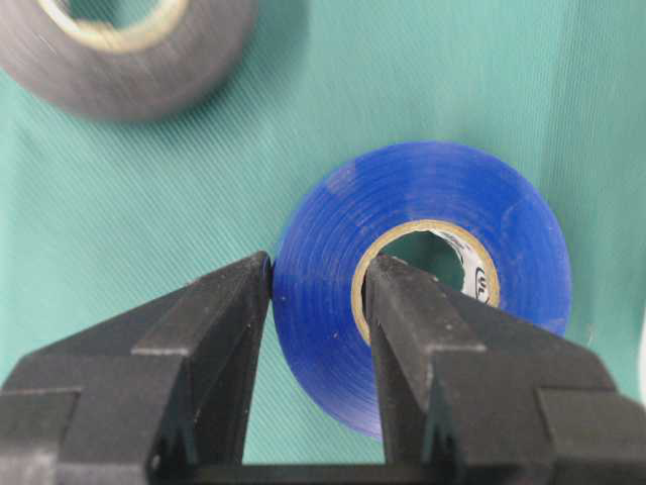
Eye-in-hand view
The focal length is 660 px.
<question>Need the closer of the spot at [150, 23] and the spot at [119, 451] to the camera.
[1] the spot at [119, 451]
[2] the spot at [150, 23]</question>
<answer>[1]</answer>
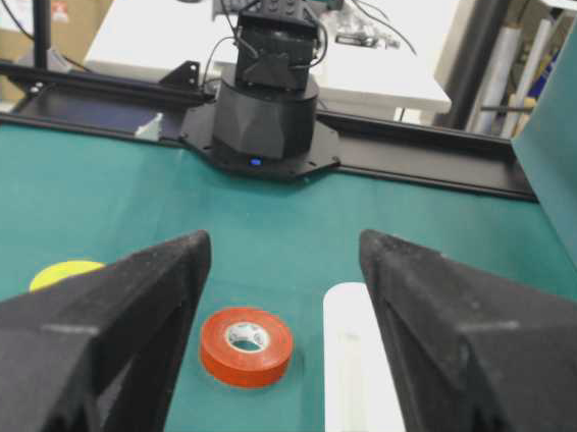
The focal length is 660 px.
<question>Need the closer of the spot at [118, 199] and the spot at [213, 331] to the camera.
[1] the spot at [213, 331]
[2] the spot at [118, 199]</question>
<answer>[1]</answer>
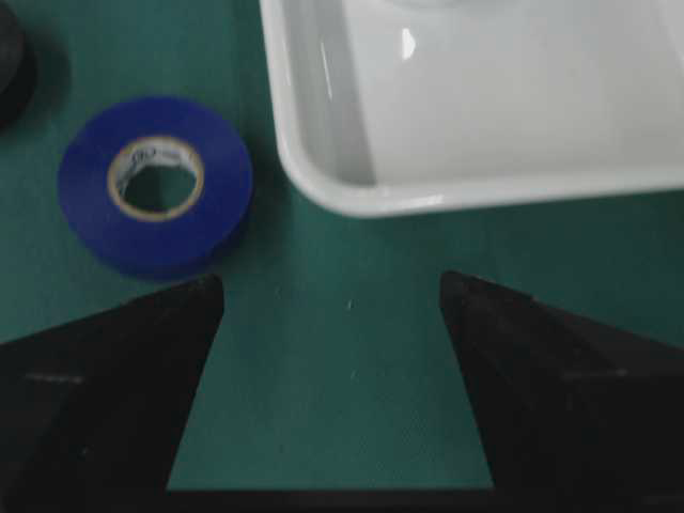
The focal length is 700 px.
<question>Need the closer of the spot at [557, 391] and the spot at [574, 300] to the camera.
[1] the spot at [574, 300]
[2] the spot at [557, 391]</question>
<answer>[2]</answer>
